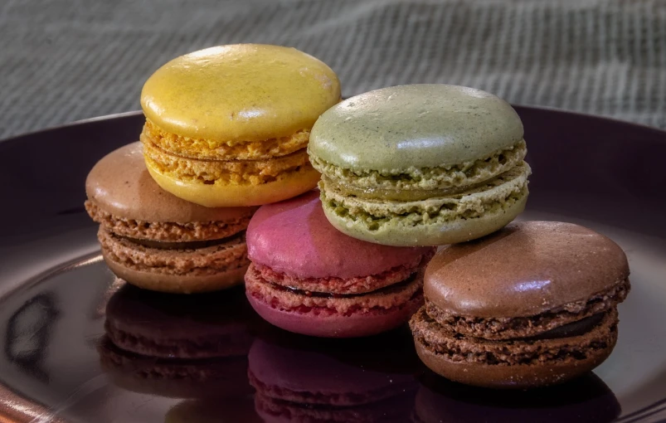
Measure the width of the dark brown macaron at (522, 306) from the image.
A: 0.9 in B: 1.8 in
B
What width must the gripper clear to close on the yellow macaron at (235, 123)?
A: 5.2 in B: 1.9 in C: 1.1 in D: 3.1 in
B
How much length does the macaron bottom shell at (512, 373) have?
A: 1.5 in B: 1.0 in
A
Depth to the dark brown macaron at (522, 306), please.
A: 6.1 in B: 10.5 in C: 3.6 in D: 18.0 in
B
